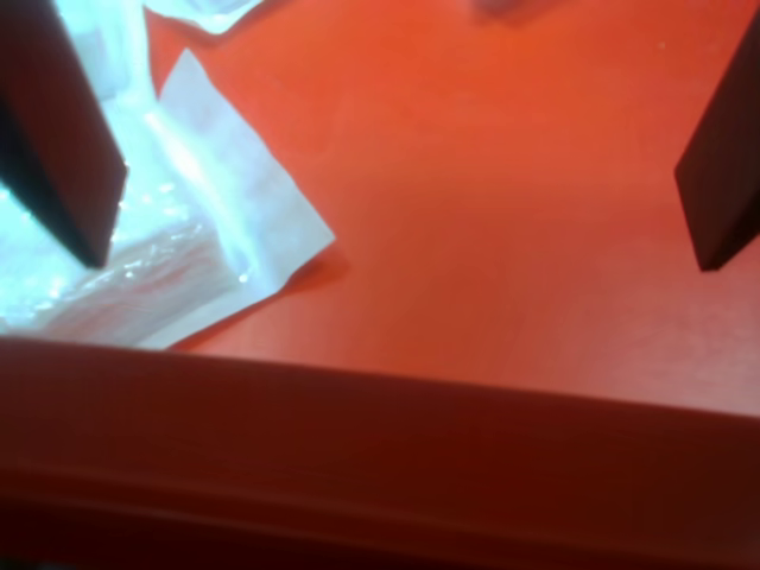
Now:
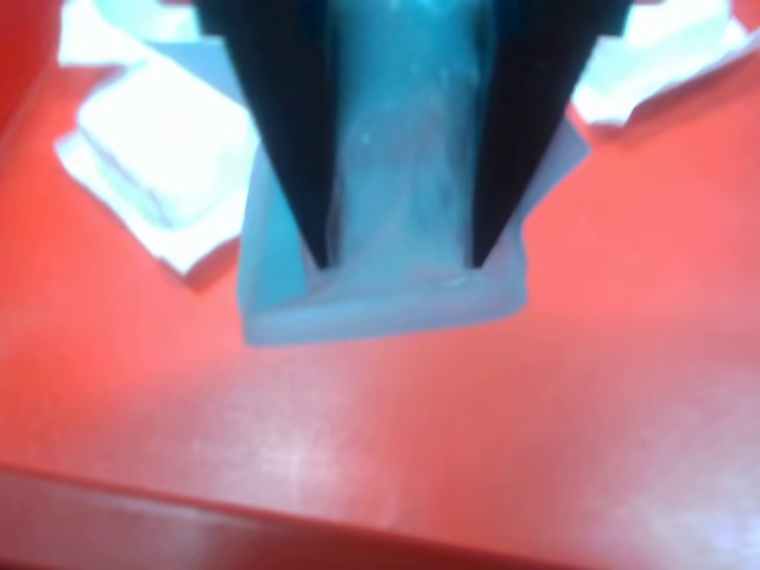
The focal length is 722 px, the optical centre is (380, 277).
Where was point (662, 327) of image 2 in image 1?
[553, 201]
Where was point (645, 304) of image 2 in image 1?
[535, 178]
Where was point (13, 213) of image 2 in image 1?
out of view
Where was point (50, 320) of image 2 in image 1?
out of view
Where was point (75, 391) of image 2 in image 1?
out of view
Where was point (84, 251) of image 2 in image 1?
out of view
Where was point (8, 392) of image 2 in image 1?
out of view
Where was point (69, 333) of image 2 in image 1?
out of view
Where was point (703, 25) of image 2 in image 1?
out of view
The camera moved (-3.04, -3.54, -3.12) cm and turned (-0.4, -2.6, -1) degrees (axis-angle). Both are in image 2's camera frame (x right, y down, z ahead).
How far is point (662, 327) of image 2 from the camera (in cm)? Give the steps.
Match in image 1: (553, 201)
Lens distortion: small
With the camera's turn undone = (553, 201) rotated by (0.4, 2.6, 1) degrees = (590, 198)
Parallax in y = 198 - 327 = -129 px
Pixels from centre = 198 - 277 = -79 px
Depth = (focal length * move down - pixels from centre * move ahead) / parallax = (722 * (-3.54) - (-79) * (-3.12)) / (-129) = (-2555.88 - 246.48) / (-129) = -2802.36 / (-129) = 21.7 cm
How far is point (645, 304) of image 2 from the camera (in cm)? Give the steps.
Match in image 1: (535, 178)
Lens distortion: small
With the camera's turn undone = (535, 178) rotated by (0.4, 2.6, 1) degrees = (572, 175)
Parallax in y = 175 - 304 = -129 px
Pixels from centre = 175 - 277 = -102 px
Depth = (focal length * move down - pixels from centre * move ahead) / parallax = (722 * (-3.54) - (-102) * (-3.12)) / (-129) = (-2555.88 - 318.24) / (-129) = -2874.12 / (-129) = 22.3 cm
